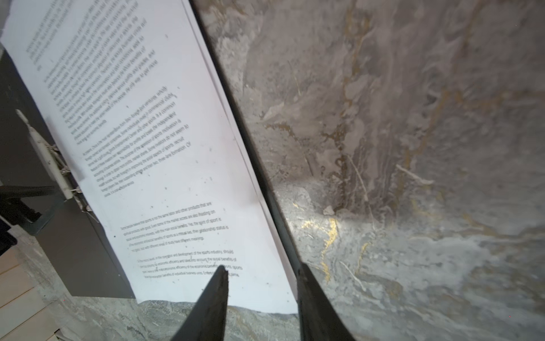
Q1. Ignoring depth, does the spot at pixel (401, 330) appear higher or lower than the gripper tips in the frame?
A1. lower

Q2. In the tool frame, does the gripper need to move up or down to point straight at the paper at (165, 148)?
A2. up

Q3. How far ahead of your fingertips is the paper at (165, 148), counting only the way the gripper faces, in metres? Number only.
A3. 0.077

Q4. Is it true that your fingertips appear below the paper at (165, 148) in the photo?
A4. yes

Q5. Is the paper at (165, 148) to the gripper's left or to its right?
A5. left

